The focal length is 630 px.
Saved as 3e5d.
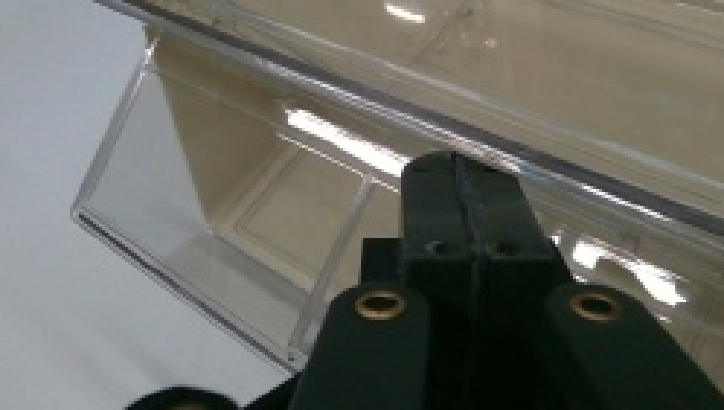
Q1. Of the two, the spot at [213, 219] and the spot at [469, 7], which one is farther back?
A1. The spot at [213, 219]

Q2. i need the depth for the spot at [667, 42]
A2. 19.5 cm

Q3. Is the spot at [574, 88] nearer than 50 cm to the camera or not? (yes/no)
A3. Yes

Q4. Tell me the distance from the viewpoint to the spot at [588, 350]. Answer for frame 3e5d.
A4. 6.3 cm

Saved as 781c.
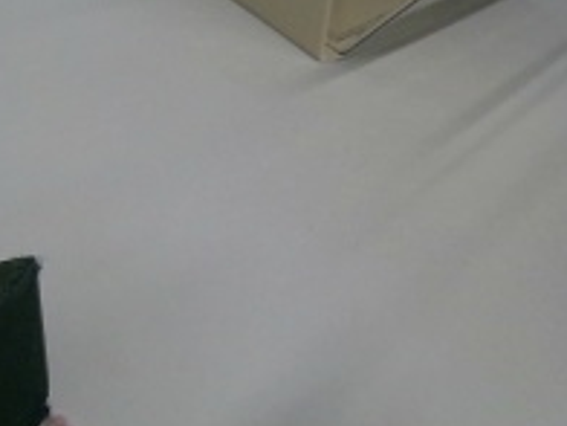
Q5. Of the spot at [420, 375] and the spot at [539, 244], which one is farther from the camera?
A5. The spot at [539, 244]

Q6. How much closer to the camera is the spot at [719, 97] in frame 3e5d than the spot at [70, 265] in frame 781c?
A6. 2.9 cm

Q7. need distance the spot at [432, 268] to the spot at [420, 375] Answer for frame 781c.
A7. 5.5 cm

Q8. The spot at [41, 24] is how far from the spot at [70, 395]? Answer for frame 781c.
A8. 19.7 cm

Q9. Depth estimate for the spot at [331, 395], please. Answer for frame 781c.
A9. 20.6 cm

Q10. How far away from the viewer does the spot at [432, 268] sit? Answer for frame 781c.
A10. 26.4 cm

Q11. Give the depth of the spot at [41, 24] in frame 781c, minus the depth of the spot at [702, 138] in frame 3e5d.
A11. 12.4 cm

